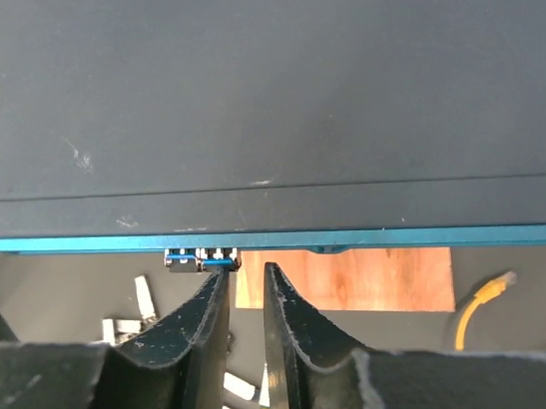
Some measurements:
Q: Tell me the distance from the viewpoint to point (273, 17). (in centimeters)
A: 15
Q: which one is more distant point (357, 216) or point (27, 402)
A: point (357, 216)
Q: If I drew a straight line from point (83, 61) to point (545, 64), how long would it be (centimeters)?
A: 17
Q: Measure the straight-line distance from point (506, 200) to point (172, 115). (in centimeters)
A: 12
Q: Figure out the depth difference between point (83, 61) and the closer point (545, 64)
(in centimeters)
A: 3
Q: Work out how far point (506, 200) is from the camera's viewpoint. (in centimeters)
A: 12
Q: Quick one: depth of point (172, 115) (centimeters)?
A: 15
